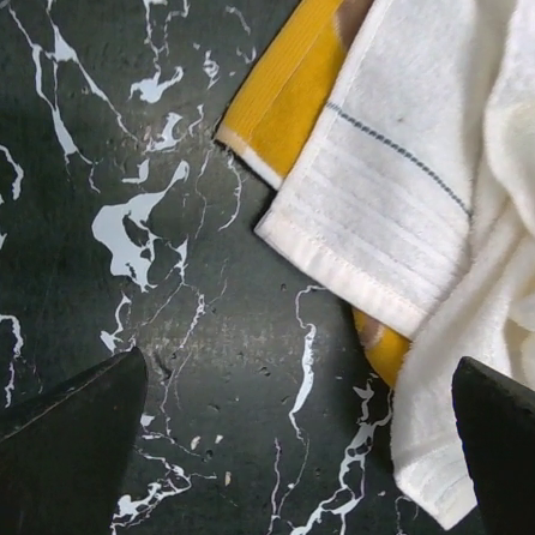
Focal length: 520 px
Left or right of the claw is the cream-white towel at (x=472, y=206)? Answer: right
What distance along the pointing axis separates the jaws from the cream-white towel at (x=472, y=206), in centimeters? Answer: 11.6
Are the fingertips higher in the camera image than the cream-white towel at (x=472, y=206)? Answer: no
